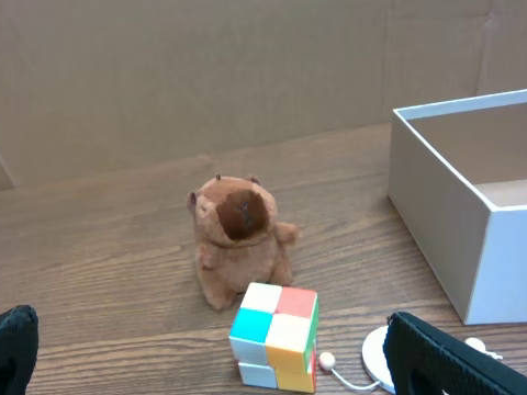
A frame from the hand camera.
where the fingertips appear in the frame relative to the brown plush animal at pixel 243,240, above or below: below
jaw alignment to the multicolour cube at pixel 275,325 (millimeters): 40 right, 103 down
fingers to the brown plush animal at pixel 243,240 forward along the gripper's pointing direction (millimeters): 164
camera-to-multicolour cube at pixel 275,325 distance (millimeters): 231
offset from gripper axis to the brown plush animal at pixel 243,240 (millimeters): 23 right, 79 down
